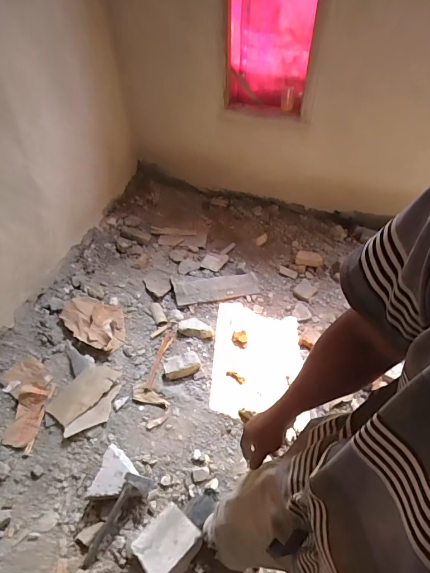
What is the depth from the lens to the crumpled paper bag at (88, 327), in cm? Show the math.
Opposite edges: (59, 315), (125, 336)
Actual size across the view: about 30.2 cm
Apparent size = sqrt((125 - 59)^2 + (336 - 315)^2) = 69 px
Focal length: about 350 px
Depth = focal length * actual size / apparent size = 350 * 30.2 / 69 = 153.2 cm
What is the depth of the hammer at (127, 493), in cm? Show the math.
Opposite edges: (136, 475), (87, 568)
Actual size across the view: about 32.2 cm
Apparent size = sqrt((136 - 87)^2 + (568 - 475)^2) = 105 px
Depth = focal length * actual size / apparent size = 350 * 32.2 / 105 = 107.3 cm
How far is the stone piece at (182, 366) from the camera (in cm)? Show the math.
Opposite edges: (163, 372), (200, 361)
Actual size across the view: about 15.4 cm
Apparent size = sqrt((200 - 163)^2 + (372 - 361)^2) = 39 px
Depth = focal length * actual size / apparent size = 350 * 15.4 / 39 = 138.2 cm
